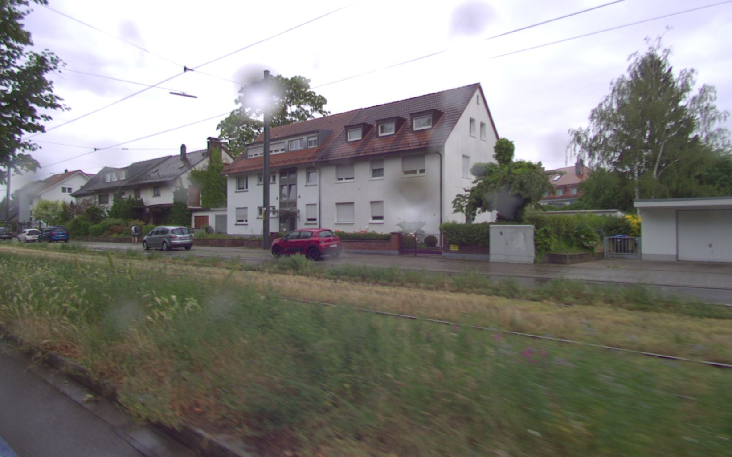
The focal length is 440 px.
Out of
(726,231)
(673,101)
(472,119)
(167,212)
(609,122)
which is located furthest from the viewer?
(167,212)

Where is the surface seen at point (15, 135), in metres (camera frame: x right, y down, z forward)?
(-8.22, -2.13, 9.87)

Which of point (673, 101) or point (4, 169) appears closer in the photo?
point (4, 169)

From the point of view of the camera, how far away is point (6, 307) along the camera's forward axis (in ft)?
21.9

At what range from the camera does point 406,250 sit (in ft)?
76.3

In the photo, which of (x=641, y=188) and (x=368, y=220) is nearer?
(x=368, y=220)

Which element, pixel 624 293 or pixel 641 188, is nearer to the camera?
pixel 624 293

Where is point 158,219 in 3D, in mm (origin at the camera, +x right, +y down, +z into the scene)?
(-23086, -1016, 47994)

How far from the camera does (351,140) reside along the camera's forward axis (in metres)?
32.9

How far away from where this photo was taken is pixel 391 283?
12314mm

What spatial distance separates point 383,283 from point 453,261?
8.90m

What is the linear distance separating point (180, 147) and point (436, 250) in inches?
1488

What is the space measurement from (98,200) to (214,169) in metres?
21.2

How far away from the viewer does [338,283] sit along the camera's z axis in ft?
40.1

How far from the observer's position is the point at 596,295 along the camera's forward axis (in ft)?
30.9

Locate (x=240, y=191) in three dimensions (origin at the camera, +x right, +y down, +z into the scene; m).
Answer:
(-11.21, -3.20, 39.00)

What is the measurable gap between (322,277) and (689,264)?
15.7 meters

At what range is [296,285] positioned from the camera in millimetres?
12117

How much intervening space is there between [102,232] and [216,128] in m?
22.6

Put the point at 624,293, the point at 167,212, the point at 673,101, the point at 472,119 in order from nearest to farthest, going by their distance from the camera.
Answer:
the point at 624,293 < the point at 472,119 < the point at 673,101 < the point at 167,212

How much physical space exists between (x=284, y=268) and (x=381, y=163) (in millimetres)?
16144

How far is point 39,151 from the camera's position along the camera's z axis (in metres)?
10.3

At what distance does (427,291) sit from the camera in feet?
36.8
